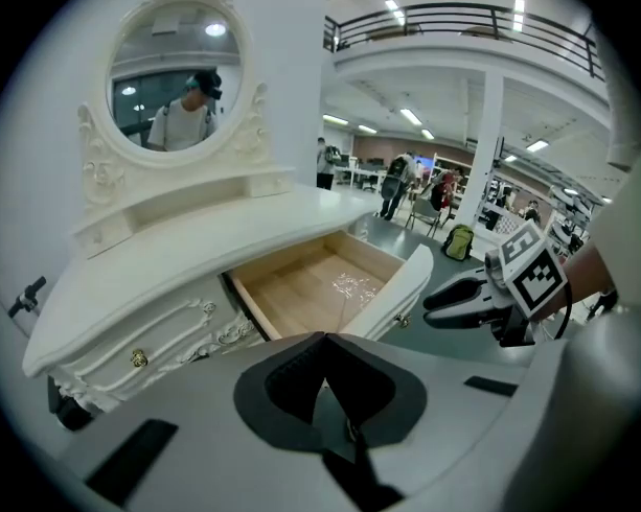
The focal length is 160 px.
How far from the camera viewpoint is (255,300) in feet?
1.07

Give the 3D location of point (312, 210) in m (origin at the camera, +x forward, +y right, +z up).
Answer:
(0.408, -0.022, 0.121)

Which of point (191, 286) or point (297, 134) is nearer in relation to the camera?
point (191, 286)

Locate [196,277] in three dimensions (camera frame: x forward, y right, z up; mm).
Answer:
(202, -187, -33)

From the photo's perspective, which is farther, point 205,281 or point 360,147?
point 360,147

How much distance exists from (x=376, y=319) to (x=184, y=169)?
0.64 m

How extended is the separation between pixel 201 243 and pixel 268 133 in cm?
50.7

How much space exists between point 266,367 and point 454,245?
2163 mm

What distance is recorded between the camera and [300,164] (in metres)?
0.72

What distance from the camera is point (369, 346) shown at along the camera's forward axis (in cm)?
8.6

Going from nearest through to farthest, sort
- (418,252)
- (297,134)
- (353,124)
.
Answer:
(418,252)
(297,134)
(353,124)

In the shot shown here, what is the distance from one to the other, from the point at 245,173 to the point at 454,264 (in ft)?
6.73

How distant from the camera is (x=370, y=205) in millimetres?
486

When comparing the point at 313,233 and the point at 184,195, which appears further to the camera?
the point at 184,195

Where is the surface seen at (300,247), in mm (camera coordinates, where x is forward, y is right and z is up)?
(451, -57, 26)

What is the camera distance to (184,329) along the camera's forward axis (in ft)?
0.73

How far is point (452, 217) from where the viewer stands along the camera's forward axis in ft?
9.58

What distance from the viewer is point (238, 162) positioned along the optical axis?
1.590 ft

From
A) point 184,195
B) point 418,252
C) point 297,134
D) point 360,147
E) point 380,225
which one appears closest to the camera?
point 418,252

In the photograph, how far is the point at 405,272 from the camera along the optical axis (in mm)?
268

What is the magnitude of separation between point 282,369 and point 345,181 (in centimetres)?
630.4

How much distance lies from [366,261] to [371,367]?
1.202 feet

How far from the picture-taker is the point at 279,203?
0.46m
